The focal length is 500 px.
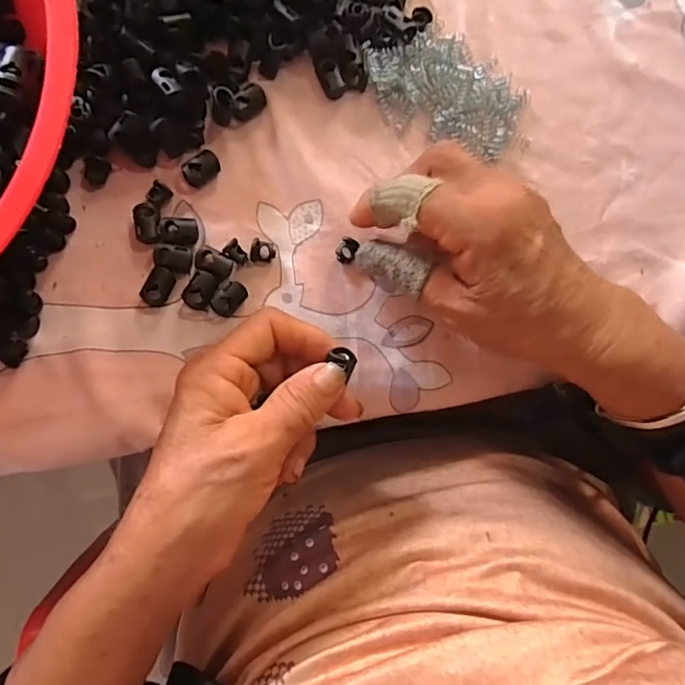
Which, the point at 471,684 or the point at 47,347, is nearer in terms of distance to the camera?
the point at 471,684

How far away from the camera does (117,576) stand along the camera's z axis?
182 mm

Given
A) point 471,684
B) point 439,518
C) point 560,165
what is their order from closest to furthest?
point 471,684
point 439,518
point 560,165

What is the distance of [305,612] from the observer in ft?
0.781

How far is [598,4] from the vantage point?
13.50 inches

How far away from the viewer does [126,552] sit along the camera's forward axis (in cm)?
18.2

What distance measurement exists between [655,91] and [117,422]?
39.2 cm

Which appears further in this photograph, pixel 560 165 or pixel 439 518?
pixel 560 165

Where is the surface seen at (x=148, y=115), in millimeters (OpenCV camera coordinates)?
(-104, -120, 262)

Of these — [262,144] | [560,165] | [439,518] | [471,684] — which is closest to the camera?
[471,684]

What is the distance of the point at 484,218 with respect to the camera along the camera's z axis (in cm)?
22.0

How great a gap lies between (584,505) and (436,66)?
0.929 feet

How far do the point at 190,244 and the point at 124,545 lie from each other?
0.518 ft

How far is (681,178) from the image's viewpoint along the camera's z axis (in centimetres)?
34.2

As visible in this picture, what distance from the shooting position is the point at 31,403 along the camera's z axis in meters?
0.245

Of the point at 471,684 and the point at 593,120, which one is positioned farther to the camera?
the point at 593,120

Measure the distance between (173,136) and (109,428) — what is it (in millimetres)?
161

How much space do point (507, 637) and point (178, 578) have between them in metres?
0.137

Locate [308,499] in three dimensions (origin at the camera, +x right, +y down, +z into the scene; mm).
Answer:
(-22, 97, 302)

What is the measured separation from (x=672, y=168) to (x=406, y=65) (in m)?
0.188

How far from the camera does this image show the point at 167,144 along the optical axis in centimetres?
27.1

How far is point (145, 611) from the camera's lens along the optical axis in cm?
18.9

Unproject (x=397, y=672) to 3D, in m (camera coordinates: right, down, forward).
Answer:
(0.021, 0.131, 0.193)
